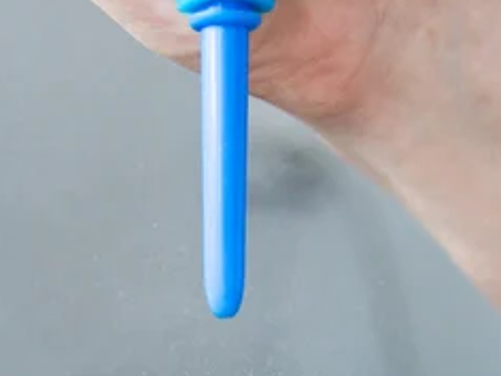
the blue nozzle @ (226,151) depth: 12 in
physical length of the blue nozzle @ (226,151): 2 in
